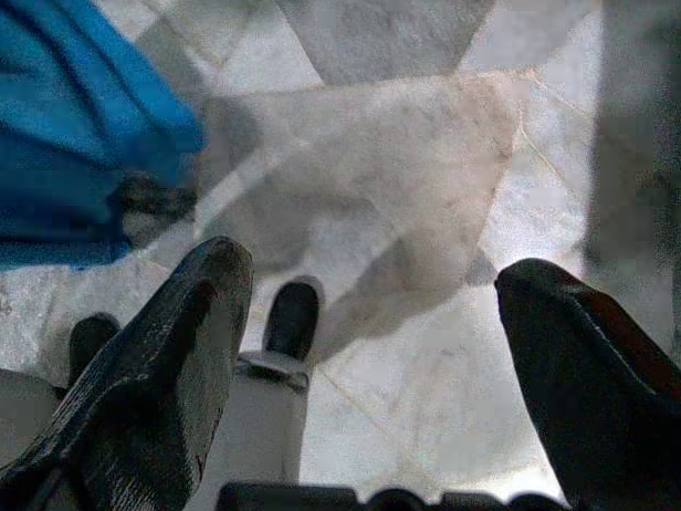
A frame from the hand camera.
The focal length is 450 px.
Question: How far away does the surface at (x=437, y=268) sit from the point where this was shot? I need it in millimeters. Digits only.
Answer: 667

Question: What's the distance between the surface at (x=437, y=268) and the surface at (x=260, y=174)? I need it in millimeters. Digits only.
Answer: 295

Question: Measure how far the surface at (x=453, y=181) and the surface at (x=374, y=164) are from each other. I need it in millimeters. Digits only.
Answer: 119

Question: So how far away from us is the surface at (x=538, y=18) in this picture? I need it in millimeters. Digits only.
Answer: 664

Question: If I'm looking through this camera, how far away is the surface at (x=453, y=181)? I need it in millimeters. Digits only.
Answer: 657

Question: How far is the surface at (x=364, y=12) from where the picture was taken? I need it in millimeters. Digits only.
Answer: 661

